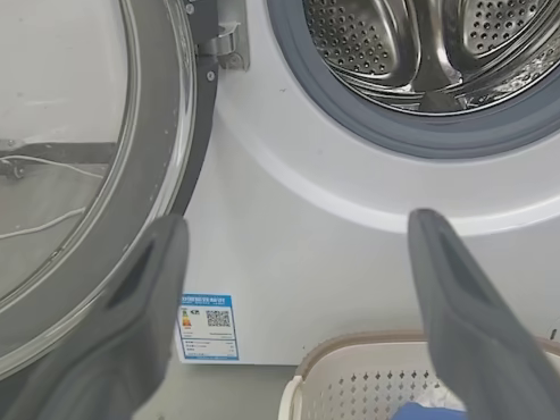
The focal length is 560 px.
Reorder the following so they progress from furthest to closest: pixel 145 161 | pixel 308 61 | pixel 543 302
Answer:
1. pixel 543 302
2. pixel 308 61
3. pixel 145 161

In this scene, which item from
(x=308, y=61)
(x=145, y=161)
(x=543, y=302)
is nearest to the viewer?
(x=145, y=161)

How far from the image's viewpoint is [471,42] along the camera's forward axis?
0.833m

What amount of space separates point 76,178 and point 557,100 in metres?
0.414

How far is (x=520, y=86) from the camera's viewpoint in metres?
0.516

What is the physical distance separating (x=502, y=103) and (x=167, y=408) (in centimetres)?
51.8

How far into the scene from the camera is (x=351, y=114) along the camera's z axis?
0.523 m

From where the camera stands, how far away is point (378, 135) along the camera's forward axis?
530 mm

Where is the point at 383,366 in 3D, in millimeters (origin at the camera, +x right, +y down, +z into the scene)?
(107, 164, 582)

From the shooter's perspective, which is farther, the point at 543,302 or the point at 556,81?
the point at 543,302

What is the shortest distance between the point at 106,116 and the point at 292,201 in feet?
0.761

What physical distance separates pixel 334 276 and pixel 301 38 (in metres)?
0.258

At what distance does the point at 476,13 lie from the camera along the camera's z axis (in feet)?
2.656

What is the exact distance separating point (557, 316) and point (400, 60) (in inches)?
17.70

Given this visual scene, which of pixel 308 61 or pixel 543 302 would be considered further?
pixel 543 302

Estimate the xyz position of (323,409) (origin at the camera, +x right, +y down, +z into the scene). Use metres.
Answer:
(0.043, 0.200, 0.561)

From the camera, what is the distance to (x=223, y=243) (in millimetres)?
597

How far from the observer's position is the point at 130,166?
1.268 ft

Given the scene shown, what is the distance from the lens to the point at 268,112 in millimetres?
527

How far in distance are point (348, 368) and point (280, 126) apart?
0.845 feet

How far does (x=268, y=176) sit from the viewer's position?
0.544 meters

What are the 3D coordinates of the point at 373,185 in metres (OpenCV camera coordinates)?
(0.093, -0.025, 0.558)
